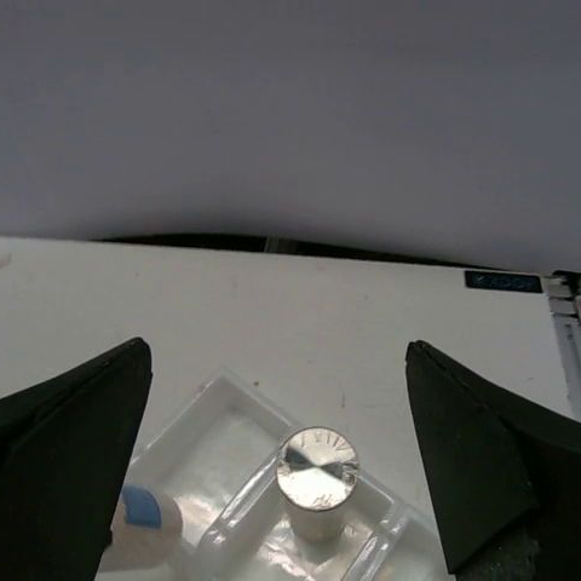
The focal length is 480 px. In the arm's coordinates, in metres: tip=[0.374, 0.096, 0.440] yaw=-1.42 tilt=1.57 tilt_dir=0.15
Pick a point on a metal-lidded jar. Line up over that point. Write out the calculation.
Metal-lidded jar: pixel (317, 465)
Where the gripper would land: (315, 577)
Gap right in the picture ≈ 0.007 m
Gap up in the picture ≈ 0.057 m
Picture right, in the arm's axes = (cos(yaw), sin(yaw)) = (cos(-1.42), sin(-1.42)) = (0.150, -0.989)
Picture up, in the arm's axes = (-sin(yaw), cos(yaw)) = (0.989, 0.150)
Move = gap right * picture right + gap up * picture up = 0.007 * (0.150, -0.989) + 0.057 * (0.989, 0.150) = (0.057, 0.002) m
Target = tip + move = (0.374, 0.096) + (0.057, 0.002) = (0.431, 0.098) m
Length of the move = sqrt(0.057^2 + 0.002^2) = 0.057 m
Lined up already (within 0.02 m)? 0.057 >= 0.02, so no
